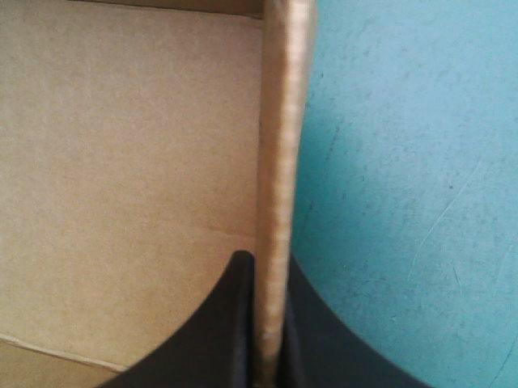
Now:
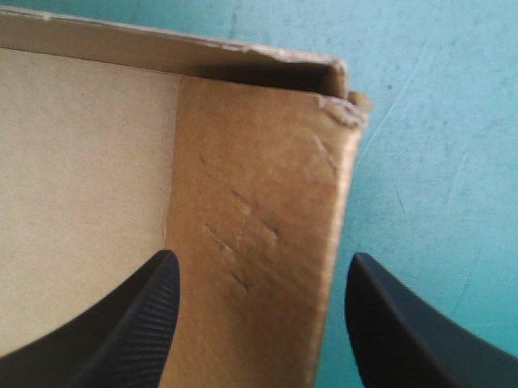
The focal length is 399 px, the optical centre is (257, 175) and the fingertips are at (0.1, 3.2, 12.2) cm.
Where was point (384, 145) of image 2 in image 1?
[444, 230]
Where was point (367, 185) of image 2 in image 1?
[429, 259]
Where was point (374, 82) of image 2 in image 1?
[438, 183]
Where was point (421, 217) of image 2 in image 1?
[472, 291]
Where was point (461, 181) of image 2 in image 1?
[507, 266]
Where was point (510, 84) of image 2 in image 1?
out of view
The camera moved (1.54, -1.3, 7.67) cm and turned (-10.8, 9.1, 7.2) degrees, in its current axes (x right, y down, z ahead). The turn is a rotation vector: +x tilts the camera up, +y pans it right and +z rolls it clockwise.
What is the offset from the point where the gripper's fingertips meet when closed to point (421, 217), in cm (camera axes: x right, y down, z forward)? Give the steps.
Same point in image 1: (472, 291)
Lens distortion: small
With the camera's turn undone = (472, 291) rotated by (10.8, -9.1, -7.2) degrees = (398, 187)
Shift in y = 187 − 217 = -30 px
Pixels from centre = 187 − 175 = 12 px
Depth = (focal length × move down − pixels from centre × move ahead) ÷ shift = (399 × (-1.3) − 12 × 7.67) ÷ (-30) = (-518.7 − 92.04) ÷ (-30) = -610.74 ÷ (-30) = 20.4 cm
Right of the camera = (x − centre x) × depth ÷ focal length = (421 − 257) × 20.4 ÷ 399 = 8.4 cm
Down from the camera = (y − centre y) × depth ÷ focal length = (217 − 175) × 20.4 ÷ 399 = 2.1 cm
From the fingertips = (right, down, depth) − fingertips = (8.4, 2.1, 20.4) − (0.1, 3.2, 12.2) = (8.3, -1.1, 8.2) cm
Between the fingers? no
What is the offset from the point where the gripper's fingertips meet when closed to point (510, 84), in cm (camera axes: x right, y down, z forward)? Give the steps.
Same point in image 1: out of view, so can't triangulate
Depth by eye ≈ 18.4 cm
Right of the camera ≈ 11.5 cm
Down from the camera ≈ -4.1 cm
From the fingertips = (right, down, depth) − fingertips = (11.5, -4.1, 18.4) − (0.1, 3.2, 12.2) = (11.4, -7.3, 6.2) cm
Between the fingers? no
